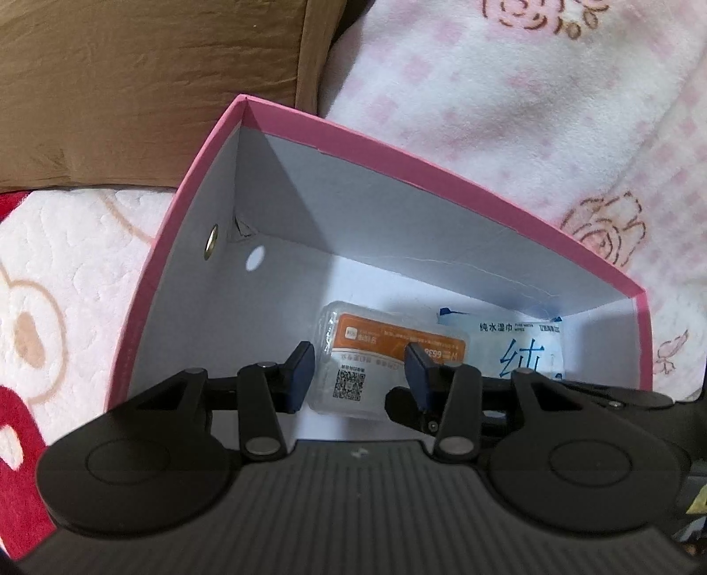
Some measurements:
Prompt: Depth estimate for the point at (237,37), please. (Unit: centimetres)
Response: Approximately 10.9 centimetres.

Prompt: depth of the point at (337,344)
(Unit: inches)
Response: Maybe 6.4 inches.

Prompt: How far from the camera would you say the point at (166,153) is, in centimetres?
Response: About 15.2 centimetres.

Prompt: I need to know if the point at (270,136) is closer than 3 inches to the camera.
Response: No.

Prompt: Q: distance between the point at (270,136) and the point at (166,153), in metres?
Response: I'd say 0.080 metres.

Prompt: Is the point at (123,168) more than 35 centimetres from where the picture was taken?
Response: No.

